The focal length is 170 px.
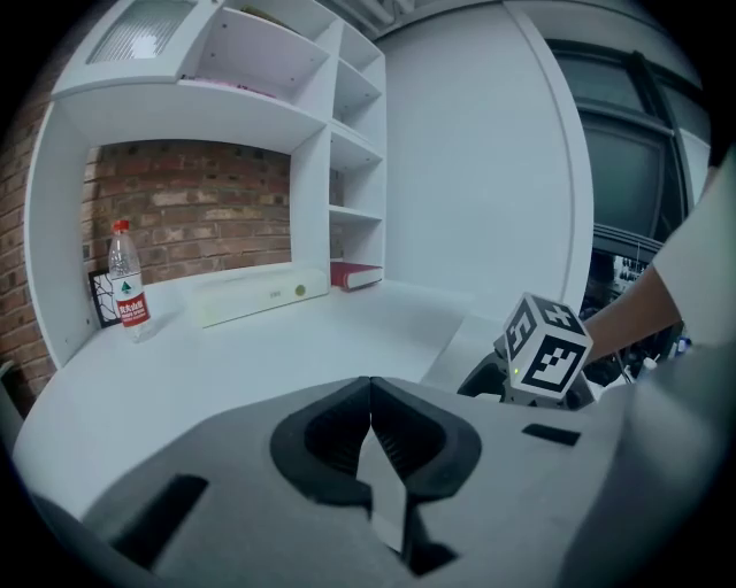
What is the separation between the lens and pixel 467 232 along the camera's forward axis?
732mm

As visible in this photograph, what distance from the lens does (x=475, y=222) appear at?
698mm

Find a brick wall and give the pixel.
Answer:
[207, 207]

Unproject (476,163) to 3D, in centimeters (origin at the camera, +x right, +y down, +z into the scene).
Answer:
(51.0, -60.7, 61.9)

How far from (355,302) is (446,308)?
0.754ft

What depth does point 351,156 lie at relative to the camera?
0.56m

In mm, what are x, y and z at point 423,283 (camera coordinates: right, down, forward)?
(313, -57, 937)

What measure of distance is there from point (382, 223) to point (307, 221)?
0.29 m

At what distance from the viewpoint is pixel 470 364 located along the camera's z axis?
365 mm

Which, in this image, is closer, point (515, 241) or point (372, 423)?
point (372, 423)

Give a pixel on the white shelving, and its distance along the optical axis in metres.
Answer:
[344,151], 0.512 metres

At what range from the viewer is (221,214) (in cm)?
46.0

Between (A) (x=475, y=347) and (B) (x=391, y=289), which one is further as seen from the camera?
(B) (x=391, y=289)

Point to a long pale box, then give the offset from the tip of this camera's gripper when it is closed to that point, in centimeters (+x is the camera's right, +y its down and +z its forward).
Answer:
[253,298], offset (-25.1, -4.3, 22.2)

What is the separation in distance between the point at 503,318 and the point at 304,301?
85.3cm

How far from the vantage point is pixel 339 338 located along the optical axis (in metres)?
0.27

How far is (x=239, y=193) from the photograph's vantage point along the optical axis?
487 millimetres

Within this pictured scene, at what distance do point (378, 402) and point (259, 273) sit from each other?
521mm

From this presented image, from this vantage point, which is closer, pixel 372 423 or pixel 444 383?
pixel 372 423

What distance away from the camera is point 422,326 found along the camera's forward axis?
12.32 inches
